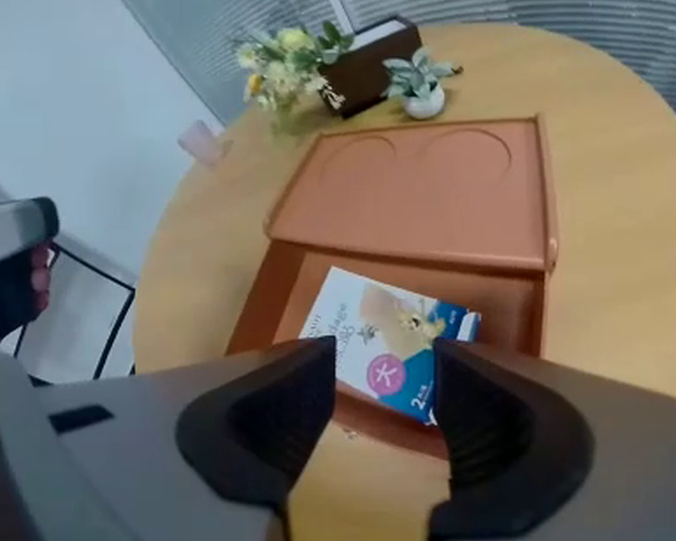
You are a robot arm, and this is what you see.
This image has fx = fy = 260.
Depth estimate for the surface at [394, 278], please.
About 25.2 cm.

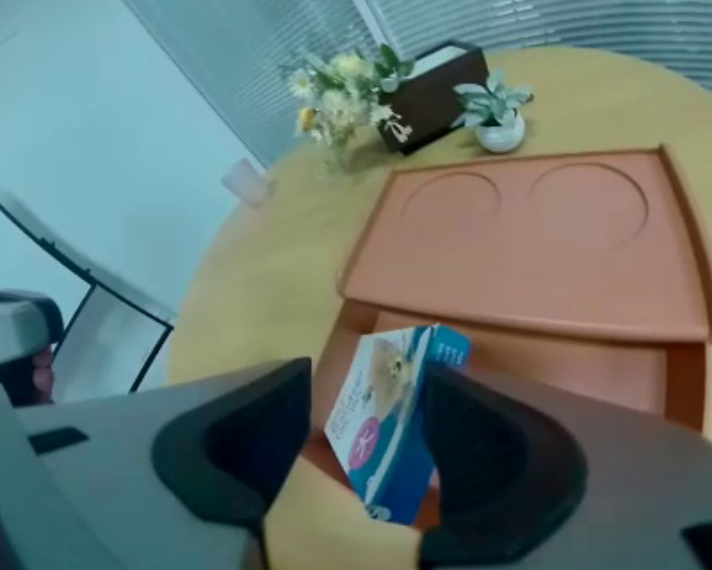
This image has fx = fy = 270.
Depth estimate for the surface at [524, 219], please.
About 16.5 cm.

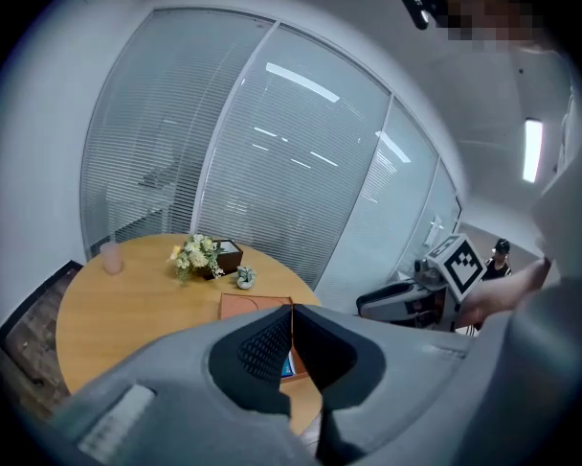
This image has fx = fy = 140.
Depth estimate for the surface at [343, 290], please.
About 148.3 cm.

